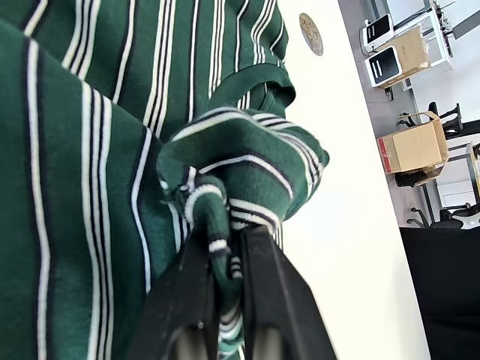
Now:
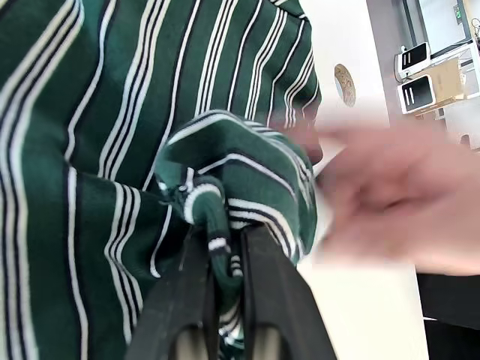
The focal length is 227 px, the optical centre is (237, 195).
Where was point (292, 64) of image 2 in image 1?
[254, 2]
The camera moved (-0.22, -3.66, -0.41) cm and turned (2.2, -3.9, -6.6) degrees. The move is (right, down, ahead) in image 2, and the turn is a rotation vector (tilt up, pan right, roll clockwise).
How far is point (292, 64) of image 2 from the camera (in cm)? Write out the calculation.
Match in image 1: (254, 2)
Lens distortion: small
Corrected for the turn = (254, 2) rotated by (-2.2, 3.9, 6.6) degrees = (290, 19)
Shift in y = 19 - 64 = -45 px
Pixels from centre = 19 - 195 = -176 px
Depth = (focal length * move down - pixels from centre * move ahead) / shift = (227 * (-3.66) - (-176) * (-0.41)) / (-45) = (-830.82 - 72.16) / (-45) = -902.98 / (-45) = 20.1 cm
